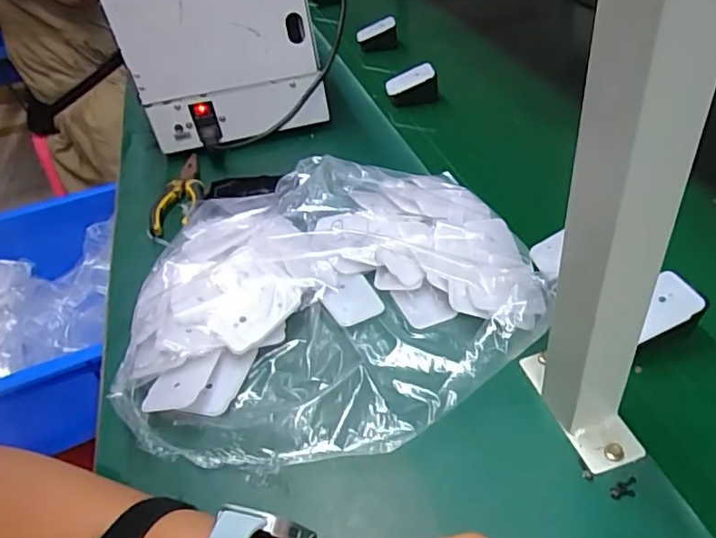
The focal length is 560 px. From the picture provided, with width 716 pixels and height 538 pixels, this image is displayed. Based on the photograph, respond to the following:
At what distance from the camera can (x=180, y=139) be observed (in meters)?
0.709

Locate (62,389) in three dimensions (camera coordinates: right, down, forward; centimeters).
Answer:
(-33.4, 13.7, 66.5)

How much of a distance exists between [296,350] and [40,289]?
46.0 cm

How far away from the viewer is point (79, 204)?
89.9 cm

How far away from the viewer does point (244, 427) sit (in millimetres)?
395

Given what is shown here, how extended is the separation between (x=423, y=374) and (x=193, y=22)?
465mm

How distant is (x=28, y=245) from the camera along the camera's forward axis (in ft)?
3.032

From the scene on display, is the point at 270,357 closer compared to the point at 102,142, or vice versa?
the point at 270,357

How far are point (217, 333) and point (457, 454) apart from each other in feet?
0.654

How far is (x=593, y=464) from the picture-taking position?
34.4 centimetres

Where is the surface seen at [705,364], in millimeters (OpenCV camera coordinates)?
(262, 72, 404)

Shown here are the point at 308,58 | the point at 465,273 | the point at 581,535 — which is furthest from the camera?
the point at 308,58

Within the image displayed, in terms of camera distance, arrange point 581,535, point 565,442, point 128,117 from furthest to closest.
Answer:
point 128,117, point 565,442, point 581,535

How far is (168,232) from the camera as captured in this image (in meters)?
0.593

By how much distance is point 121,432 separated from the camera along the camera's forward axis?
430mm

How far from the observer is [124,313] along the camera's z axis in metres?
0.518

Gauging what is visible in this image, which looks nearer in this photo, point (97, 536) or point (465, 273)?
point (97, 536)

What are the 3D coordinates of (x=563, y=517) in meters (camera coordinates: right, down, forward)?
(0.123, 0.149, 0.327)

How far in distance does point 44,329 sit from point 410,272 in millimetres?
490

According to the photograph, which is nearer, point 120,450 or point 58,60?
point 120,450

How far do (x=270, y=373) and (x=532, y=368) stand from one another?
0.199 meters

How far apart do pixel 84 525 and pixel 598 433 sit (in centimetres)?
30.3

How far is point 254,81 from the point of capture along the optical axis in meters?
0.680
